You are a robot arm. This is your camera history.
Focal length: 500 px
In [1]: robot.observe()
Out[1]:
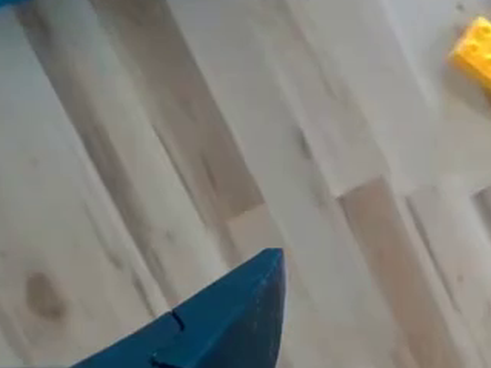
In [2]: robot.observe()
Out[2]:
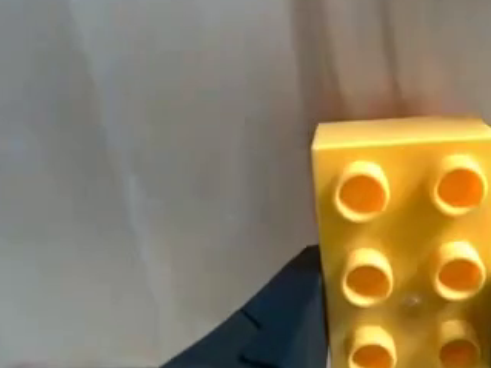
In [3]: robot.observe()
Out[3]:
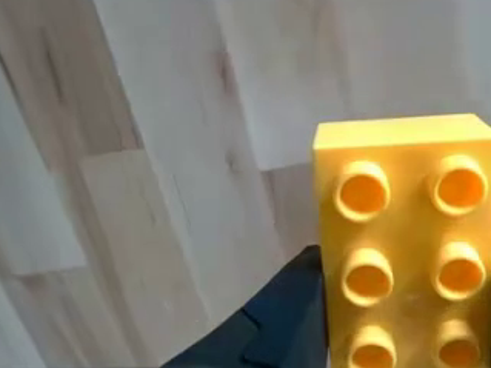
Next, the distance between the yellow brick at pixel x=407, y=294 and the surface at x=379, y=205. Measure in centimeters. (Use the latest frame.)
1.9 cm
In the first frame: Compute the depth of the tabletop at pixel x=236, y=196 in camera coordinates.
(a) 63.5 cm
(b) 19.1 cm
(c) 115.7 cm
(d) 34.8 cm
d
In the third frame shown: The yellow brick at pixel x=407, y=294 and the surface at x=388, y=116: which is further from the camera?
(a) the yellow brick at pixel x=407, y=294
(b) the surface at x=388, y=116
b
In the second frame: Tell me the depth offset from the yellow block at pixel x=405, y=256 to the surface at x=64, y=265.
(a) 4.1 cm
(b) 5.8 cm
b
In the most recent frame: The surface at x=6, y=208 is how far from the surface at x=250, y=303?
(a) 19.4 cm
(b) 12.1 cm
a
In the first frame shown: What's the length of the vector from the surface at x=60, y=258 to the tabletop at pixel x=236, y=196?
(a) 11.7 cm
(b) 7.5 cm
a
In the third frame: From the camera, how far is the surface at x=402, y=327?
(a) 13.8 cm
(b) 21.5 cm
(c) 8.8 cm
c
